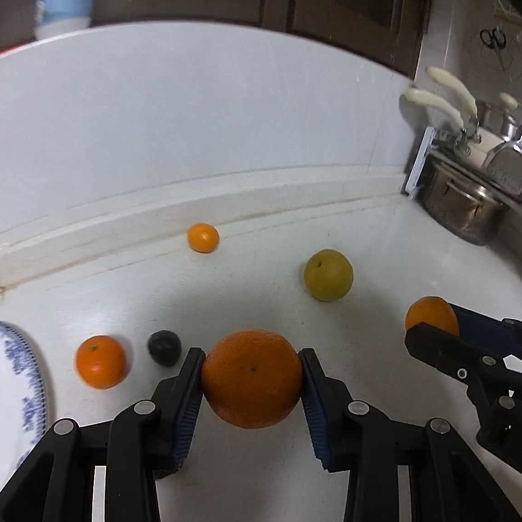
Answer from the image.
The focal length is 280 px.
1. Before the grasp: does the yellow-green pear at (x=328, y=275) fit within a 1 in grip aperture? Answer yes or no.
No.
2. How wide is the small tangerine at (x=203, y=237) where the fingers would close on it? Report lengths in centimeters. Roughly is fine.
4 cm.
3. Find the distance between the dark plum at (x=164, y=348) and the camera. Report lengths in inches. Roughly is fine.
8 in.
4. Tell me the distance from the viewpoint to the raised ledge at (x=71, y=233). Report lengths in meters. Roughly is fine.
0.25 m.
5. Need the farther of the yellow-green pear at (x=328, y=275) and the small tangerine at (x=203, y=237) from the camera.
The small tangerine.
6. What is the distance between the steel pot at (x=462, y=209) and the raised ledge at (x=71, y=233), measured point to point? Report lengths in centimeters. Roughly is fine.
60 cm.
